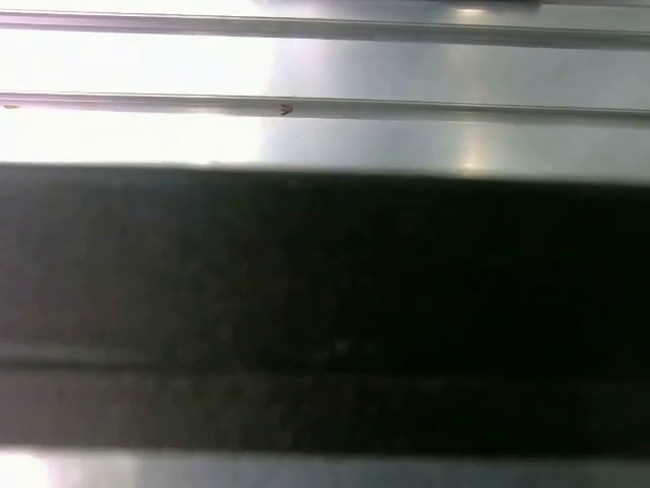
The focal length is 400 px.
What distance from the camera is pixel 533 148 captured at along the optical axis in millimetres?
195

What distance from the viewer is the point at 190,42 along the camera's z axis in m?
0.194

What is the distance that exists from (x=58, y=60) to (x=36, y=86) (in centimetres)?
1.7

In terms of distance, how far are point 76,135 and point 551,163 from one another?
231 millimetres

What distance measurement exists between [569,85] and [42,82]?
25.7 cm

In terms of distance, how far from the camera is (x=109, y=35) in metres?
0.194

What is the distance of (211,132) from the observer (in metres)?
0.195

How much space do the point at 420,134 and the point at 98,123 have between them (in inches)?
6.16

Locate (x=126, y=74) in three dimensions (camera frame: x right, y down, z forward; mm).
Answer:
(-95, -84, 193)

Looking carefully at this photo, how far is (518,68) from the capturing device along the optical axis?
196mm

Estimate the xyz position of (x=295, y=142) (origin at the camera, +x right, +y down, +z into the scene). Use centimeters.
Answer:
(-1.3, -5.1, 19.6)

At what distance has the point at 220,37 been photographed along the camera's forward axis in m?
0.195

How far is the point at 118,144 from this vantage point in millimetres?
193

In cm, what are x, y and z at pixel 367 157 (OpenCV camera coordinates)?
(2.2, -4.4, 19.5)

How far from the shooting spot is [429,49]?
0.196 m

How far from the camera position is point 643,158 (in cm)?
19.5

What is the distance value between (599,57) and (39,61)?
27.4cm

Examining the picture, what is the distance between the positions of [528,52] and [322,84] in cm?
10.3
